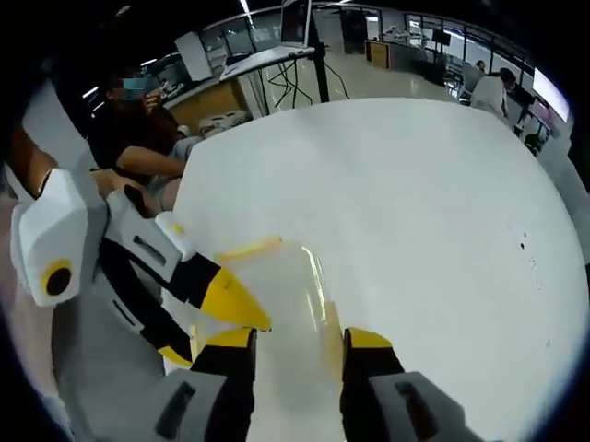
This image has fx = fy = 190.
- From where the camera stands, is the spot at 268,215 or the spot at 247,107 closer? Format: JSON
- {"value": "spot at 268,215"}
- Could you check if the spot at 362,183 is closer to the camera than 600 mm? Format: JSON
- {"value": true}
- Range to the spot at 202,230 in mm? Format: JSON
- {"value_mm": 266}
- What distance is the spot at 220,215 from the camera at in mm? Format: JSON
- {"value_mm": 274}
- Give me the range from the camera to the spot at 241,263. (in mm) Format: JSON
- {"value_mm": 229}
